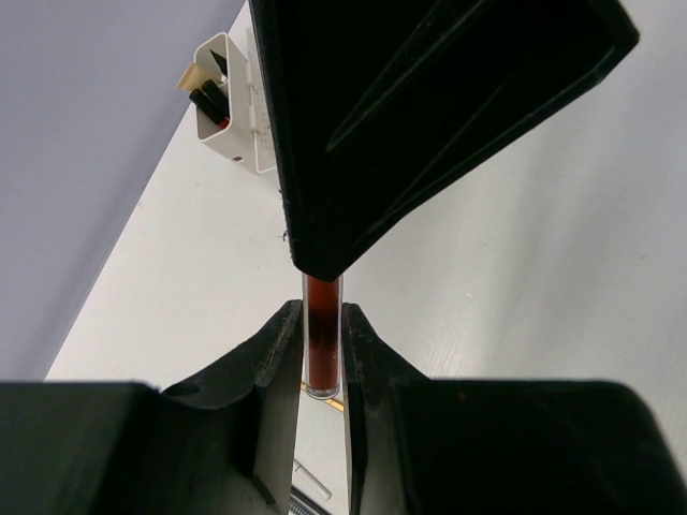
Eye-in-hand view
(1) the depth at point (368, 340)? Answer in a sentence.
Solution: The camera sees point (368, 340) at a depth of 105 millimeters.
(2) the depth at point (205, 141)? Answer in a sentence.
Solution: The camera sees point (205, 141) at a depth of 402 millimeters.
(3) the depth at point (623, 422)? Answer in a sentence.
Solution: The camera sees point (623, 422) at a depth of 32 millimeters.
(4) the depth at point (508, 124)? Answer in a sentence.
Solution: The camera sees point (508, 124) at a depth of 83 millimeters.
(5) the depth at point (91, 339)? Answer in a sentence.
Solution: The camera sees point (91, 339) at a depth of 560 millimeters.
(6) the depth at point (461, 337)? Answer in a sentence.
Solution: The camera sees point (461, 337) at a depth of 392 millimeters.
